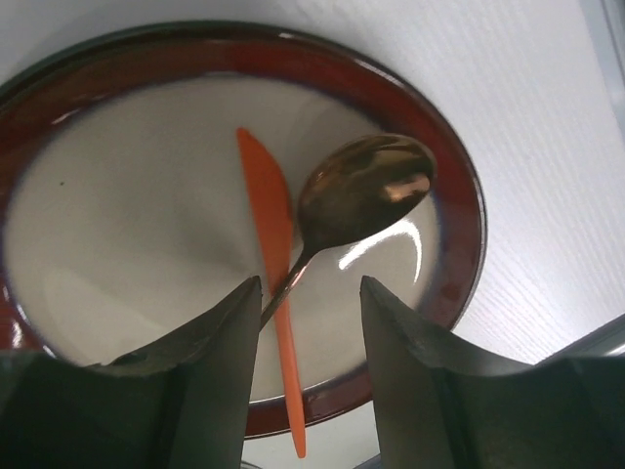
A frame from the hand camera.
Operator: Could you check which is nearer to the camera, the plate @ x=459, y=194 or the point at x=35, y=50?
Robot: point at x=35, y=50
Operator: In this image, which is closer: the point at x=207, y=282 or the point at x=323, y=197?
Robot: point at x=323, y=197
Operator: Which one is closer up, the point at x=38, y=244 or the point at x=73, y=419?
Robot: point at x=73, y=419
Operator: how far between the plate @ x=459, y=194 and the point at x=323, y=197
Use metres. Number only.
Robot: 0.054
